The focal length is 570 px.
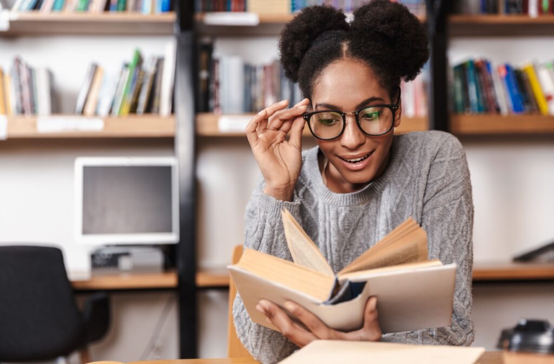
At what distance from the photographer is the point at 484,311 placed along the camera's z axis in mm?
2826

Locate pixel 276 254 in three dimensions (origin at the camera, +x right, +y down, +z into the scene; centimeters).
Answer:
(0, 14, 113)

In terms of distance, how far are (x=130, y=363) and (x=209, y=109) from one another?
1.62 m

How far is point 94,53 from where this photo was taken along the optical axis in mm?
2715

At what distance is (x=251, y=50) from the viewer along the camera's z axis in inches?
109

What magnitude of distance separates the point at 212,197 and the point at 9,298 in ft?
3.43

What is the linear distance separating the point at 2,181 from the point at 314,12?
1.99 metres

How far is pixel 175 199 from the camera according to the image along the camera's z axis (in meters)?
2.56

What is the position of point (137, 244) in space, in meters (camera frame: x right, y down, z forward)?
(-0.64, 0.28, 2.62)

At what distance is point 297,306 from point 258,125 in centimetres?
53

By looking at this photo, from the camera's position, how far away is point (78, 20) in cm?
244

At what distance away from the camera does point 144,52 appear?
2734 mm

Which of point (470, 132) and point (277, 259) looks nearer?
point (277, 259)

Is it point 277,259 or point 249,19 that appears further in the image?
point 249,19

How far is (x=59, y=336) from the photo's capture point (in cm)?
209

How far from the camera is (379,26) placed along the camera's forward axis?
3.96 feet

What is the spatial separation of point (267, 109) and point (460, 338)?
1.86ft

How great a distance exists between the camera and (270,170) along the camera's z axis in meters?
1.14

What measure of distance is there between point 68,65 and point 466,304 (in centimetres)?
226

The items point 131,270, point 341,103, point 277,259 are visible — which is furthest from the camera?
point 131,270

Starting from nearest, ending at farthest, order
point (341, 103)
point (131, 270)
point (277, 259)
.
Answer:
point (277, 259), point (341, 103), point (131, 270)

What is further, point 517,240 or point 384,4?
point 517,240

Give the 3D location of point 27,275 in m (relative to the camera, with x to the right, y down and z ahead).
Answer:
(-0.90, 0.34, 2.06)
